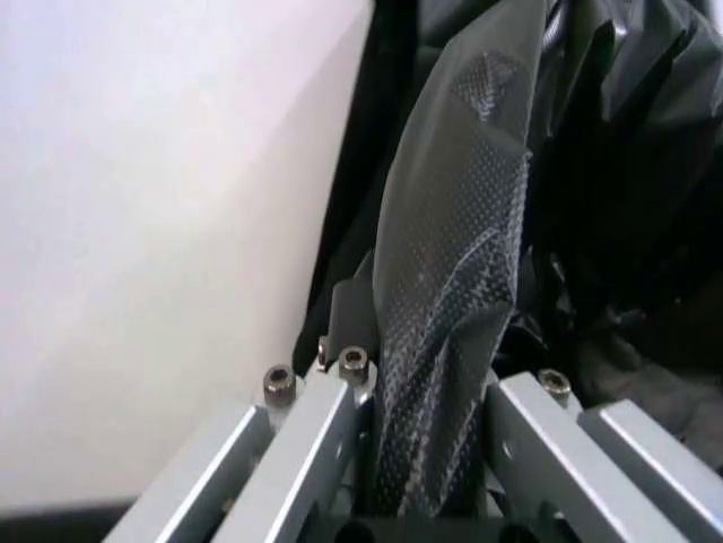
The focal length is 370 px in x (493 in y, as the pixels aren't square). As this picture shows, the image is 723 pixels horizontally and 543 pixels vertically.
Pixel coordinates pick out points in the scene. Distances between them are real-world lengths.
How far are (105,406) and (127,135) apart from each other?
17.9 centimetres

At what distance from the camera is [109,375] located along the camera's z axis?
0.290m

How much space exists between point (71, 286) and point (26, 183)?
0.190ft

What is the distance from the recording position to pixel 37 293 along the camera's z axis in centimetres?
24.7

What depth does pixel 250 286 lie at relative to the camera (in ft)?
0.973

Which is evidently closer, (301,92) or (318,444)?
(318,444)

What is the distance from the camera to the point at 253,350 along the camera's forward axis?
325 mm

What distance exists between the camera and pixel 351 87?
254mm

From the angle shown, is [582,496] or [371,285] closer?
[582,496]

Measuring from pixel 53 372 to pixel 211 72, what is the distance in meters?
0.211

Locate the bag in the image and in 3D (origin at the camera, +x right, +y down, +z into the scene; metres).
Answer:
(452, 284), at (0.023, 0.002, 0.092)

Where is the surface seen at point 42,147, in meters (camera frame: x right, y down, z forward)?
(-0.186, -0.056, 0.213)

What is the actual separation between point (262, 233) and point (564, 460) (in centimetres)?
24.7

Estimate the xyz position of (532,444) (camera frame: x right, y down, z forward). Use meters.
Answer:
(0.034, 0.025, 0.071)

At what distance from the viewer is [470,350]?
8.9 cm

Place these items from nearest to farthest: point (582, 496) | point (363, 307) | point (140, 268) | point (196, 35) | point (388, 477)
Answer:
point (582, 496) < point (388, 477) < point (363, 307) < point (196, 35) < point (140, 268)

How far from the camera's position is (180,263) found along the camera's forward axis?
27.0 centimetres

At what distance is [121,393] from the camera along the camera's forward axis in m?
0.301
